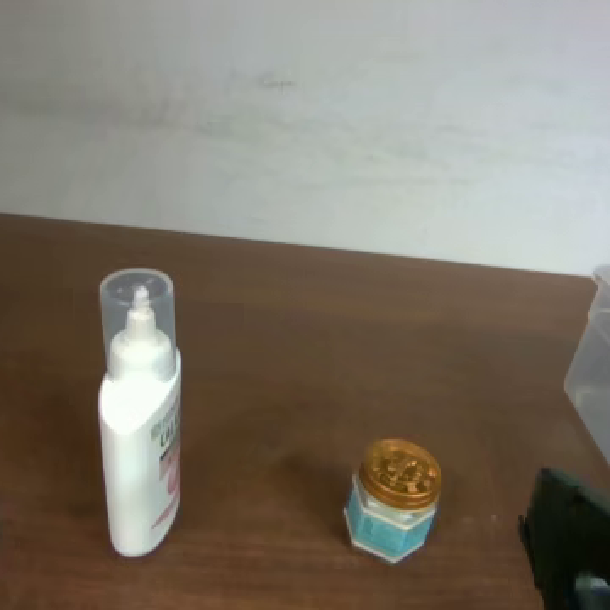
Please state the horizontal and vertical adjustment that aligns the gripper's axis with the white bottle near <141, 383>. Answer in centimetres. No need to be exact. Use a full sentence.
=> The sideways and vertical offset from the gripper's axis to the white bottle near <141, 383> is 5cm to the left and 6cm down.
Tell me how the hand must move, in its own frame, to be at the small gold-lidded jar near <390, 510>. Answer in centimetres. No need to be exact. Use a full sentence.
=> The TCP reaches the small gold-lidded jar near <390, 510> after a tool-frame translation of 6cm to the right, 13cm down and 12cm forward.
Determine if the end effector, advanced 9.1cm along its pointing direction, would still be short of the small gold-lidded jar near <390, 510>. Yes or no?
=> Yes
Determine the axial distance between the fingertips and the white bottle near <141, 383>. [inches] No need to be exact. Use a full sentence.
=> Counting only the direction the gripper points, the white bottle near <141, 383> is ahead of the jaw tips by 5in.
